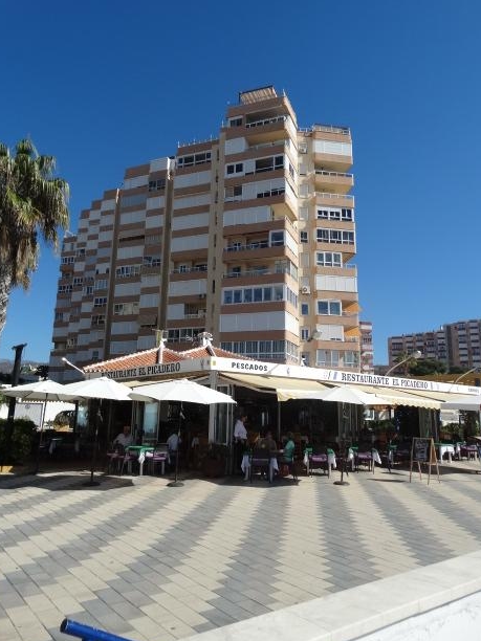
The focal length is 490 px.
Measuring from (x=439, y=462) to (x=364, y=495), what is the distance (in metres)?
10.2

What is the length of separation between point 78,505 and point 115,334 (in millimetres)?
49287

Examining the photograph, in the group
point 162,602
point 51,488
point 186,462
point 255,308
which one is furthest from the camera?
point 255,308

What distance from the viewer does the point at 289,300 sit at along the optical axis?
4338cm

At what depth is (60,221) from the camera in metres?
20.2

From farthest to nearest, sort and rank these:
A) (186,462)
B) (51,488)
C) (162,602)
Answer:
(186,462), (51,488), (162,602)

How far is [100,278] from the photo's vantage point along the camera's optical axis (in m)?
63.2

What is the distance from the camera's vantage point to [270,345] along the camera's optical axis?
137 feet

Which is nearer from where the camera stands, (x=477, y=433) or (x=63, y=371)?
(x=477, y=433)

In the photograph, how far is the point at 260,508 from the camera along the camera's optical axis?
31.6 ft

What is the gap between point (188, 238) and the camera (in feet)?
166

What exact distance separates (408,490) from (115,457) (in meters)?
8.04

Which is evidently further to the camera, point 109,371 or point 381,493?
point 109,371

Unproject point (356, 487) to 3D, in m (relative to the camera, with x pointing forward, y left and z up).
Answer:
(13.01, -3.07, -4.41)

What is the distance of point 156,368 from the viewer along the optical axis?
17.9m

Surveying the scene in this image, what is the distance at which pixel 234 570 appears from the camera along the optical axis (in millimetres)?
5613

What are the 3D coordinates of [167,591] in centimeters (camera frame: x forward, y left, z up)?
(487, 72, -267)

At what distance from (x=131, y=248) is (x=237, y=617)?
188 feet

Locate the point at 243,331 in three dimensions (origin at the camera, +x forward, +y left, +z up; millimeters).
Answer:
(43075, -276, -957)

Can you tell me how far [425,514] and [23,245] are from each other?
55.4ft

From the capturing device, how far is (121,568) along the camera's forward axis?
557 centimetres

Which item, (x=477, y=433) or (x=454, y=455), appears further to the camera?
(x=477, y=433)

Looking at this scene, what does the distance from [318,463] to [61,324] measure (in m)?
66.0
